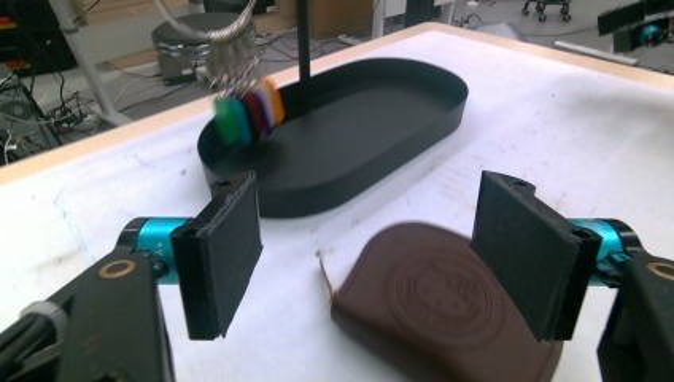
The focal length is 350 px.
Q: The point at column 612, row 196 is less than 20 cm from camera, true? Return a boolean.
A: false
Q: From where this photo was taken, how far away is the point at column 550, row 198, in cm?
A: approximately 27.9 cm
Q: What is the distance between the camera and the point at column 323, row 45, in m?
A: approximately 2.376 m
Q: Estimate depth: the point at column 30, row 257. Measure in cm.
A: approximately 23.9 cm
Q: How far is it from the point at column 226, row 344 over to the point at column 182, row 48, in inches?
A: approximately 39.5 in
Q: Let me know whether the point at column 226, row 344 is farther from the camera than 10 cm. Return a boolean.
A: true
